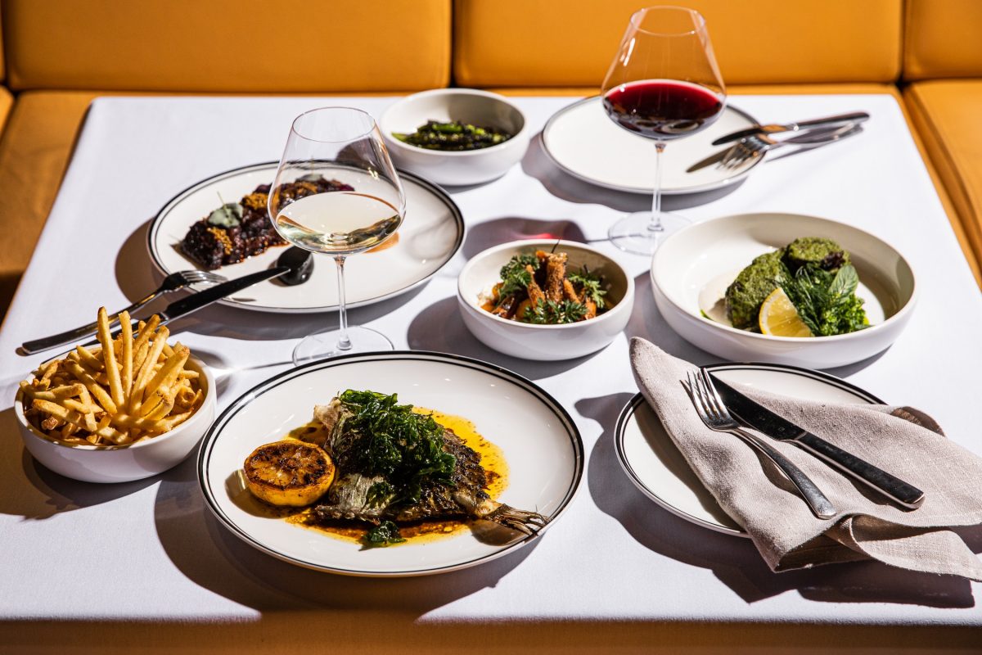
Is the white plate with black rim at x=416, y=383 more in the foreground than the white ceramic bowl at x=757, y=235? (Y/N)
Y.
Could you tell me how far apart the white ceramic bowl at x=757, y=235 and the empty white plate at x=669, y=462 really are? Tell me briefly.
Roughly 0.339 metres.
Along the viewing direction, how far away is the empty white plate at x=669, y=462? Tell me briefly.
Its depth is about 1.029 metres.
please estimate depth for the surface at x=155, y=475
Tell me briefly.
Maybe 1.030 metres.
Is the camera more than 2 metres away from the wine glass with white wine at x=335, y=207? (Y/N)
N.
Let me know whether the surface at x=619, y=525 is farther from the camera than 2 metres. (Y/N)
N.
